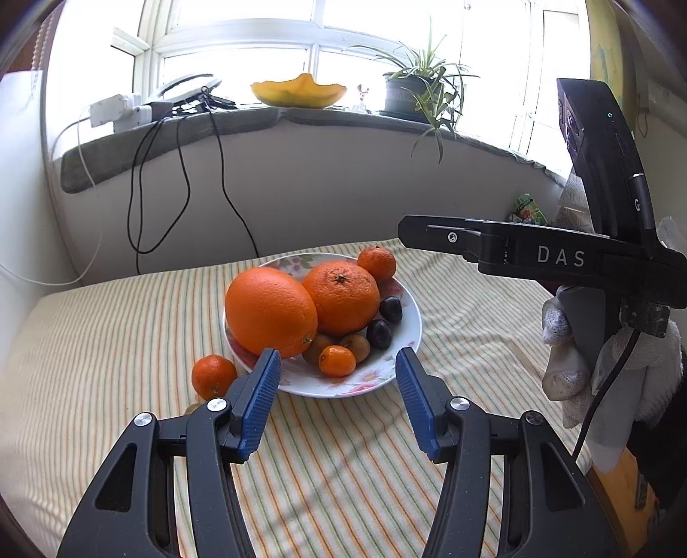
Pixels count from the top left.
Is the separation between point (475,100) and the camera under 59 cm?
No.
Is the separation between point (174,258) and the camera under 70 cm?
Yes.
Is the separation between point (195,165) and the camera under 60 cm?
Yes.
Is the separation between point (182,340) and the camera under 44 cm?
Yes.
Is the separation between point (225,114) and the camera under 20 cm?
No.
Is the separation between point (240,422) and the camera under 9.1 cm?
Yes.
